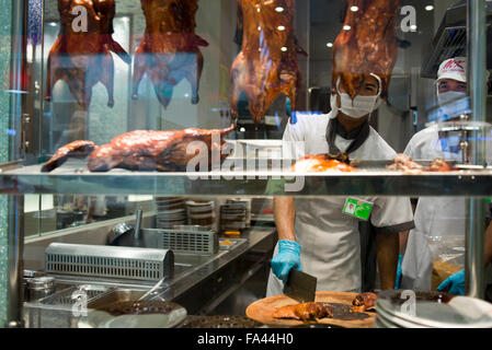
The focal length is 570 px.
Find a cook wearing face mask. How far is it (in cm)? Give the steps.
Pixel: (439, 208)
Endpoints: (426, 289), (455, 57)
Size in the image = √((455 - 426)² + (289 - 57)²) = 234 px
Real size ≈ 96.9 cm
Distance from the camera = focal length · real size / size in the image = 570 · 96.9 / 234 = 236.0 cm
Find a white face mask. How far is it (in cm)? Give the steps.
Pixel: (358, 103)
Endpoints: (340, 107), (380, 100)
Size in the image = √((380 - 340)² + (107 - 100)²) = 41 px
Real size ≈ 13.8 cm
Distance from the camera = focal length · real size / size in the image = 570 · 13.8 / 41 = 191.9 cm
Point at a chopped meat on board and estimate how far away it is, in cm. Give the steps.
Pixel: (304, 312)
Endpoints: (273, 313), (331, 310)
Size in the image = √((331 - 273)² + (313 - 310)²) = 58 px
Real size ≈ 17.3 cm
Distance from the camera = focal length · real size / size in the image = 570 · 17.3 / 58 = 170.0 cm
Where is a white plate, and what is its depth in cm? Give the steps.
Pixel: (133, 319)
Endpoints: (79, 322), (185, 317)
Size in the image = √((185 - 79)² + (322 - 317)²) = 106 px
Real size ≈ 29.0 cm
Distance from the camera = focal length · real size / size in the image = 570 · 29.0 / 106 = 155.9 cm
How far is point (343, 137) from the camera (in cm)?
229.3
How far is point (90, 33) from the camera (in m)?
1.756
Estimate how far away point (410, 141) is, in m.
2.187
